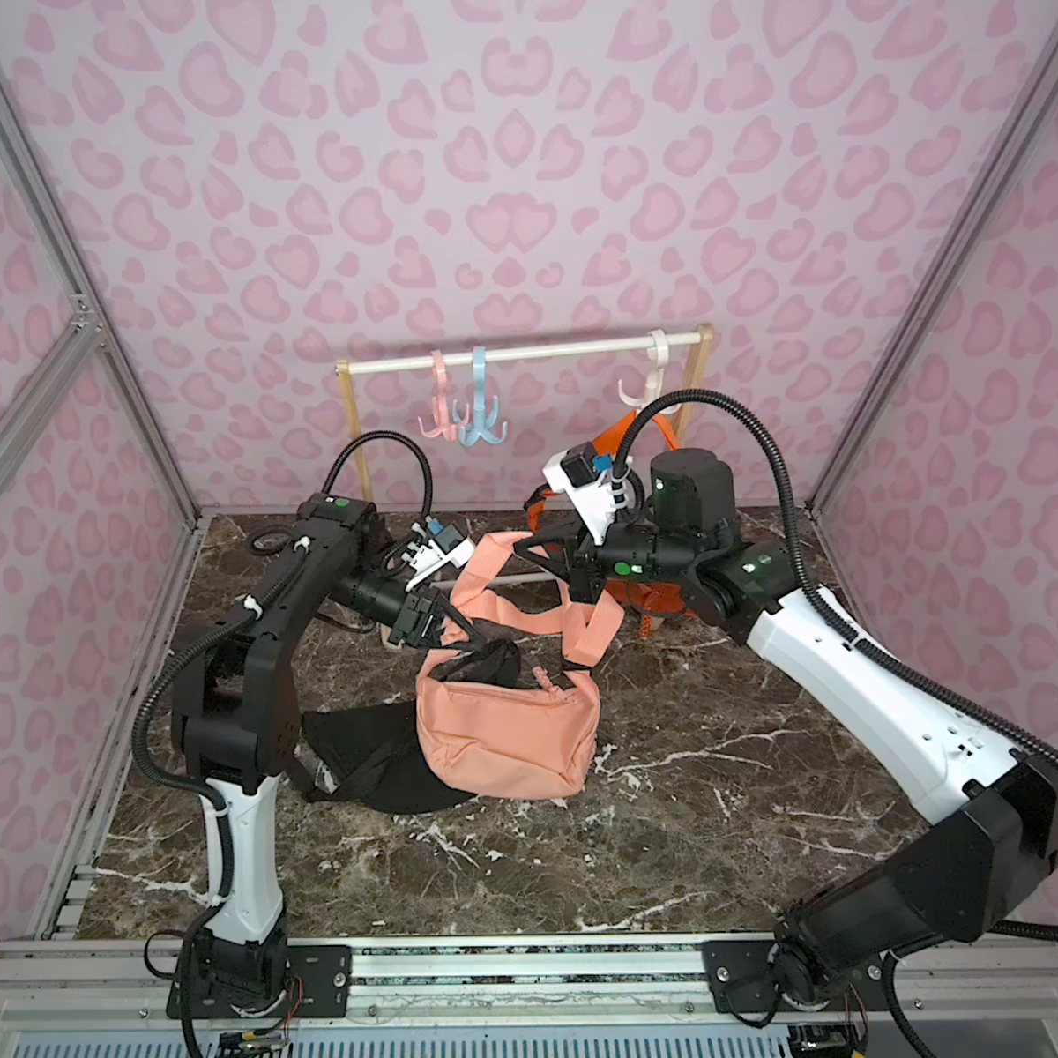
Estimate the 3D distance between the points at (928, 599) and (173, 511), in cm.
127.7
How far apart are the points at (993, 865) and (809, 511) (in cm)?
93.8
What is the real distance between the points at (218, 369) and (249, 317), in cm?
11.5
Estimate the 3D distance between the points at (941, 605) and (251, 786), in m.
0.977
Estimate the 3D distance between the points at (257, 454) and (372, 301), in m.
0.361
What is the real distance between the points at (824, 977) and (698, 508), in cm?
47.7
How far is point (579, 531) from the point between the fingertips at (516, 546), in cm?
9.1
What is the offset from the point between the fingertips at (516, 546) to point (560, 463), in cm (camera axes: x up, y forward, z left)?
7.5, -10.1, -3.4
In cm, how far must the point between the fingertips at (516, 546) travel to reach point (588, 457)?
14.5
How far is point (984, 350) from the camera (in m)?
0.875
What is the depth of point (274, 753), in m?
0.561
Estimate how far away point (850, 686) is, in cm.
48.3
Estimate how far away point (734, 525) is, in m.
0.584
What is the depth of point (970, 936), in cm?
44.1
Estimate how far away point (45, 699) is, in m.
0.880
